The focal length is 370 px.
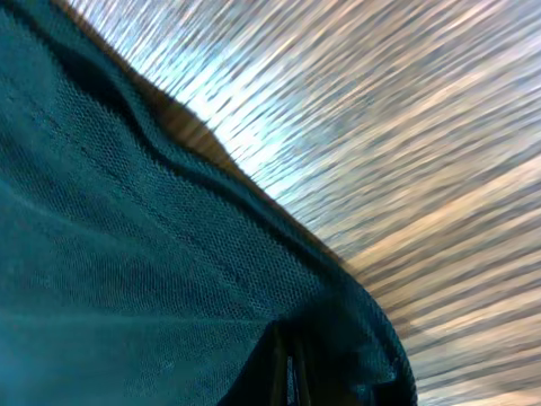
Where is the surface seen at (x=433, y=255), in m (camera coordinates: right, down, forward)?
(0.033, 0.011, 0.072)

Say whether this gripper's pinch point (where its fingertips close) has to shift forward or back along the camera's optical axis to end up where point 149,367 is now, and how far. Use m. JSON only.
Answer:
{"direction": "forward", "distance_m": 0.027}

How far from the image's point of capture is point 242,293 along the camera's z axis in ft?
0.294

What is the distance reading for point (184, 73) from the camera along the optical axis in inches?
2.86

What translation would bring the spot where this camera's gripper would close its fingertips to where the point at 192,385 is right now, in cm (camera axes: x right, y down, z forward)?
(-3.1, 2.2, 2.1)

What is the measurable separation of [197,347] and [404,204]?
7.4 cm

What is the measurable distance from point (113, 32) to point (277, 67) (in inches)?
1.33

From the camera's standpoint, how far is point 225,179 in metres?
0.079

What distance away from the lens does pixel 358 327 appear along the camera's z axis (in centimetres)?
8.3

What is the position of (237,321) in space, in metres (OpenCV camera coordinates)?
(-0.008, 0.031, 0.096)

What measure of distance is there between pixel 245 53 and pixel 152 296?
69 mm

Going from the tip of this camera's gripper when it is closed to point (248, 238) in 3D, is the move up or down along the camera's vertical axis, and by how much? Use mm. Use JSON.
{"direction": "up", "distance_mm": 27}

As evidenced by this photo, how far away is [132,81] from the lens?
0.077 meters

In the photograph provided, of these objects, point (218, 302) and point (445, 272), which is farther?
point (218, 302)

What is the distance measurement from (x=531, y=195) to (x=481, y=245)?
0.50 inches

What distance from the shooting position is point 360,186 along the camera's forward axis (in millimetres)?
71

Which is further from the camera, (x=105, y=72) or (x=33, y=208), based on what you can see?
(x=33, y=208)

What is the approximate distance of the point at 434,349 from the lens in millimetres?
83

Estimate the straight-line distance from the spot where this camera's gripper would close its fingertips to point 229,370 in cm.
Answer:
2.6

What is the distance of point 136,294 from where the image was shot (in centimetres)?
10.4

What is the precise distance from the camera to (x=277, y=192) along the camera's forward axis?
78 mm

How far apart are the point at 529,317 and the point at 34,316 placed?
145mm

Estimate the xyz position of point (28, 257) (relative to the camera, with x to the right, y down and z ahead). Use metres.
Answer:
(-0.072, 0.016, 0.114)

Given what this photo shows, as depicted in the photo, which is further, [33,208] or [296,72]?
[33,208]

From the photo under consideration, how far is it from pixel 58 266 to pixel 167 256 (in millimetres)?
40
